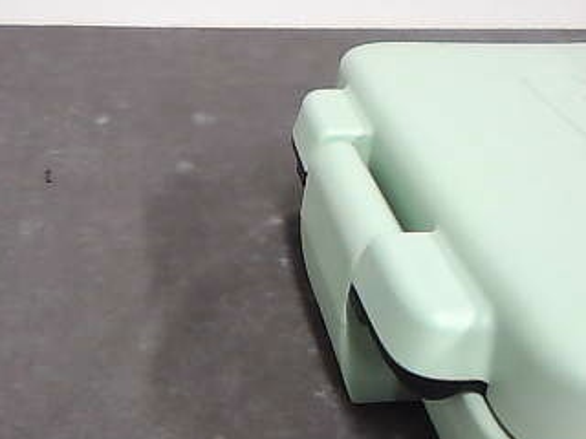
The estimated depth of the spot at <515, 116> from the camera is 13.1 in.
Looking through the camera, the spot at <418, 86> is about 14.1 in away.
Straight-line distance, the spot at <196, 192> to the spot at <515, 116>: 7.0 in.
